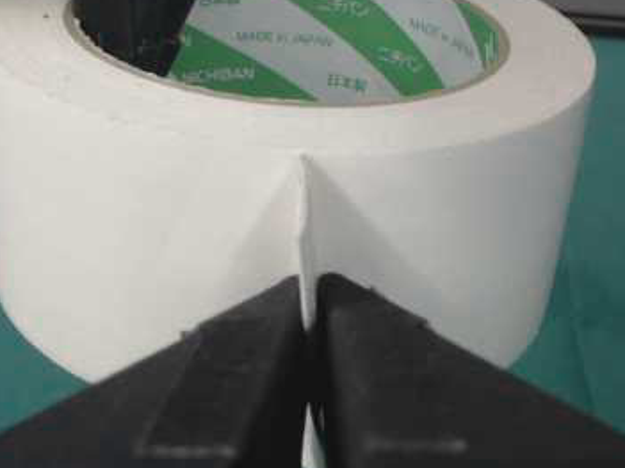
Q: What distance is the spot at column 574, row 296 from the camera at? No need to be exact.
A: Its depth is about 0.49 meters.
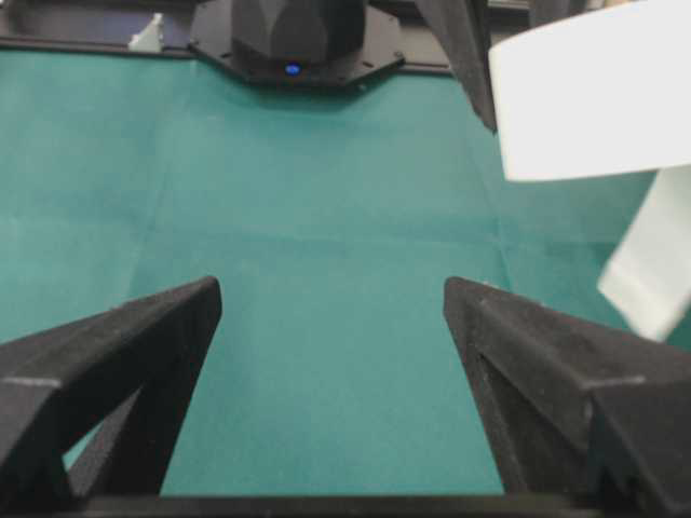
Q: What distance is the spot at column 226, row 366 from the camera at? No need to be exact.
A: Its depth is about 0.39 meters.
